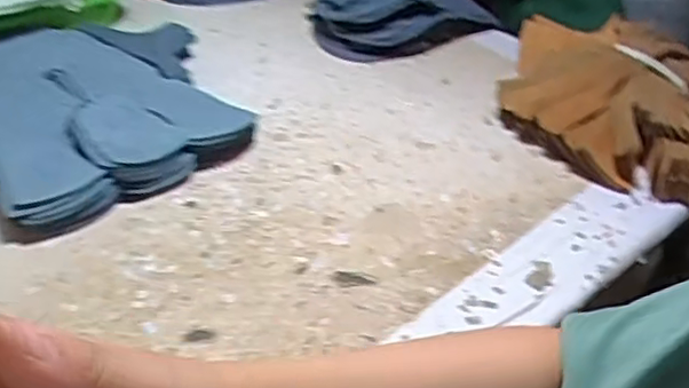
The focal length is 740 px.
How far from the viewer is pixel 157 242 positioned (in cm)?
51.3

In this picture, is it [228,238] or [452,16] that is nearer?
[228,238]

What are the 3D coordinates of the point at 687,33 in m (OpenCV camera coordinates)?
(0.970, -0.448, 2.179)

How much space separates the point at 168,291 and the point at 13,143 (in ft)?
0.590

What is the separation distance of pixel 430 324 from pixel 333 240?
99 millimetres

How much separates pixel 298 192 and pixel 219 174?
0.065m

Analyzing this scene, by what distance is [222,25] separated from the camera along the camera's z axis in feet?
2.600

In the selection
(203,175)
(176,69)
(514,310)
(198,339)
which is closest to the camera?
(198,339)

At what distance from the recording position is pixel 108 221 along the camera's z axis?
520 mm

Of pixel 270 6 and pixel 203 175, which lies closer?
pixel 203 175

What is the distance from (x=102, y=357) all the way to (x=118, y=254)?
33.8cm

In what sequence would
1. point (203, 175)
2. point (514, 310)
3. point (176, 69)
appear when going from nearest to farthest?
1. point (514, 310)
2. point (203, 175)
3. point (176, 69)

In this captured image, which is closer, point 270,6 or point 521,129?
point 521,129

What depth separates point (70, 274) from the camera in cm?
47.9

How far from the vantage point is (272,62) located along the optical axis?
28.99 inches

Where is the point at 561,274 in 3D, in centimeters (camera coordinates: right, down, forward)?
(15.5, 5.8, 52.8)

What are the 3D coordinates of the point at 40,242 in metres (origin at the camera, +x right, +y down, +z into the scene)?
(-0.208, 0.033, 0.495)

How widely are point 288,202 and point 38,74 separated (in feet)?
0.827

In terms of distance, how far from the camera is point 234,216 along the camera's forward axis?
546 mm

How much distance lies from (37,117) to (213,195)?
155mm

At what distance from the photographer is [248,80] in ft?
2.308

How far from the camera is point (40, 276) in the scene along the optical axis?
0.473 metres

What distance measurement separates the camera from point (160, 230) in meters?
0.524
